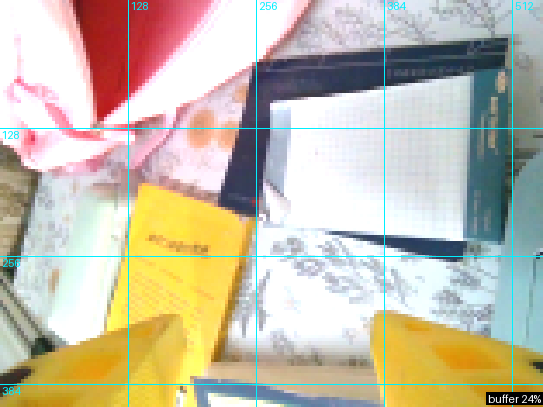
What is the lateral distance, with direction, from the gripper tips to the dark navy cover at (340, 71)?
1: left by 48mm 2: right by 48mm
2

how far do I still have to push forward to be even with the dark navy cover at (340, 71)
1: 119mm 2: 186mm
2

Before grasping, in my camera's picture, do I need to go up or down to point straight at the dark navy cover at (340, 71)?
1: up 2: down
1

